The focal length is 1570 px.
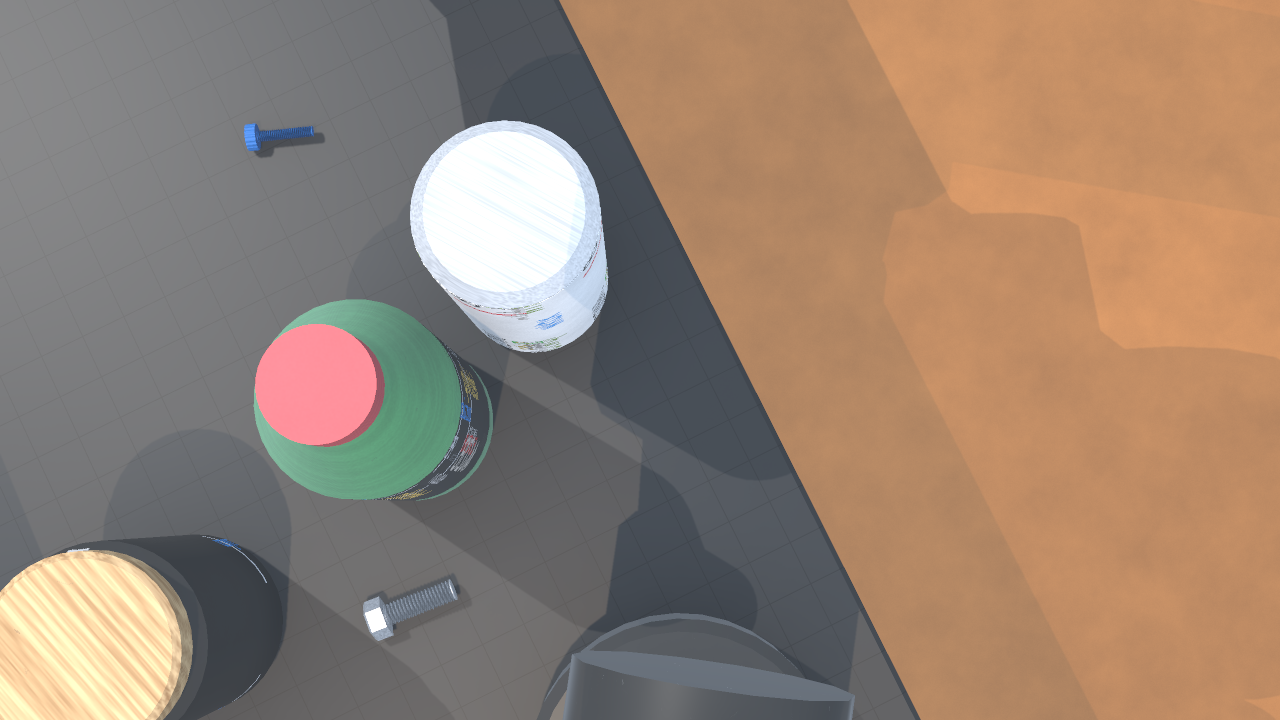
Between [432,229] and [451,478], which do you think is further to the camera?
[451,478]

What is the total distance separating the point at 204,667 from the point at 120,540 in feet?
0.153

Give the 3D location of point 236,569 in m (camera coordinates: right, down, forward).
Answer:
(-0.132, 0.069, 0.515)

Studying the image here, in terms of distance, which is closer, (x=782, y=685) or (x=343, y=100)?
(x=782, y=685)

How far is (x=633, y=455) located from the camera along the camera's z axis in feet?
1.843

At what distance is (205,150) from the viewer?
0.571 m

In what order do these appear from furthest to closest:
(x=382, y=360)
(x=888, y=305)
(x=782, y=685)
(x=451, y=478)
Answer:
(x=888, y=305) → (x=451, y=478) → (x=782, y=685) → (x=382, y=360)

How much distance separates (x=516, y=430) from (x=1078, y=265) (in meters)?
0.837

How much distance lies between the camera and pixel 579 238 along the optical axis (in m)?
0.433

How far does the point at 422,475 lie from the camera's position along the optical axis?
449 mm

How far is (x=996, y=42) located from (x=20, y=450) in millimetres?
953

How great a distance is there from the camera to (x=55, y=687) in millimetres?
433

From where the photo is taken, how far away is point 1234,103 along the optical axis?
1.301 m

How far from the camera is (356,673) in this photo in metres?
0.554

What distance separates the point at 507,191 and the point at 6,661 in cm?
18.9

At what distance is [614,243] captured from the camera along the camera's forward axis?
0.569 m

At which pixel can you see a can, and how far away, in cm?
(513, 233), 43.3 cm

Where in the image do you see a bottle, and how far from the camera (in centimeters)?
(370, 405), 38.8 centimeters

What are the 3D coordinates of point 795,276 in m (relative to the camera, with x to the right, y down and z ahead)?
(0.127, -0.068, 1.287)
